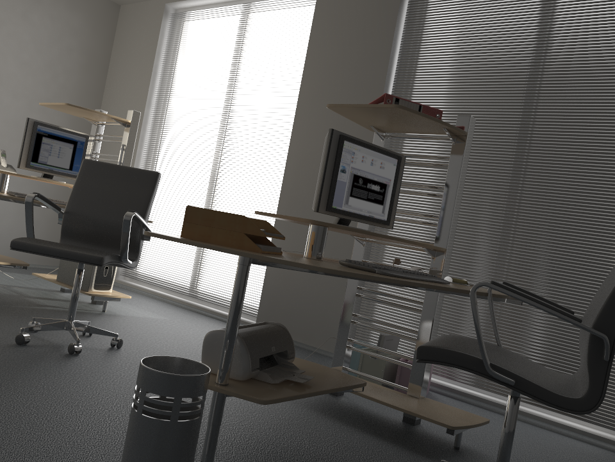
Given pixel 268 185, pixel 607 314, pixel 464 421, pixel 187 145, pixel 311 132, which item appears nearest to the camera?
pixel 607 314

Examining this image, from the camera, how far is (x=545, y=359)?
3.34 meters

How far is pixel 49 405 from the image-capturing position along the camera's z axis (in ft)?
7.18

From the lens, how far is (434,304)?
2.82 metres

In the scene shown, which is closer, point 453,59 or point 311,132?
point 453,59

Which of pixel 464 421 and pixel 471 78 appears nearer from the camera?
pixel 464 421

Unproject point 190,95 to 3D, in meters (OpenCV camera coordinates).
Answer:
(-1.15, -1.33, 5.59)

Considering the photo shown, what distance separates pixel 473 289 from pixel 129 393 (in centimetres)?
160

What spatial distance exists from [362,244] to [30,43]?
4410 mm

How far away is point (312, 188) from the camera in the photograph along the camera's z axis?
4437mm

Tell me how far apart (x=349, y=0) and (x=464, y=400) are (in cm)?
307

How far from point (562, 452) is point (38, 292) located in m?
3.89

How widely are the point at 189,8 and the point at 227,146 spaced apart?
5.71 ft

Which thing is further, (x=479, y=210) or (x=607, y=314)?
(x=479, y=210)

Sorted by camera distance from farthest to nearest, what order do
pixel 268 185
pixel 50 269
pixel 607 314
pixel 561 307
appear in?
pixel 50 269 → pixel 268 185 → pixel 561 307 → pixel 607 314

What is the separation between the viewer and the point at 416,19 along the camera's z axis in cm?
415

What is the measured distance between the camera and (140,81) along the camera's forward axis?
5.95 meters

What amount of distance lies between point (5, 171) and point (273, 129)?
2077 mm

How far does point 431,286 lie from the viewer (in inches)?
78.4

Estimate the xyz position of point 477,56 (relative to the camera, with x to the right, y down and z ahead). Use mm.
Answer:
(1150, -1180, 3828)

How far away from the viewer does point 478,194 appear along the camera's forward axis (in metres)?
3.71

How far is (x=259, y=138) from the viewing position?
5.10m

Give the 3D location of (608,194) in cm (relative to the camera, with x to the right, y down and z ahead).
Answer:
(173, -21, 325)
